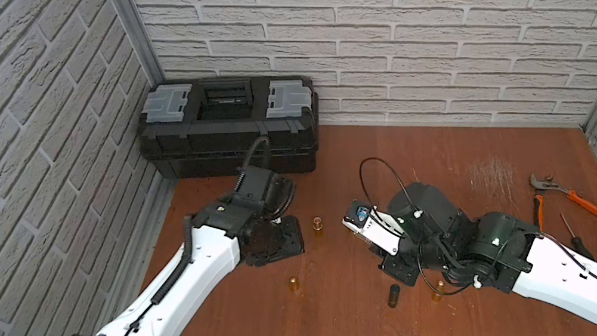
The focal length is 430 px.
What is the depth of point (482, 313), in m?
0.892
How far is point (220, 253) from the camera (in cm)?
52.4
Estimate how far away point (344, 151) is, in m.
1.194
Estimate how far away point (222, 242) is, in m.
0.541
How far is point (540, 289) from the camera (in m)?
0.465
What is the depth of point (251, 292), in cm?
91.7
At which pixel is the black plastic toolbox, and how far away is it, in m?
(204, 125), 0.990 m
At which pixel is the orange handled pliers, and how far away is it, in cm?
(546, 185), 108.7 cm
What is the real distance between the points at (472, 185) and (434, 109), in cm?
26.3
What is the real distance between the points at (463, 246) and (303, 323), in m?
0.481
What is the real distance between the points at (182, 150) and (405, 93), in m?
0.596
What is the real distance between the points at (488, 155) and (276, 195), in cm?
68.6
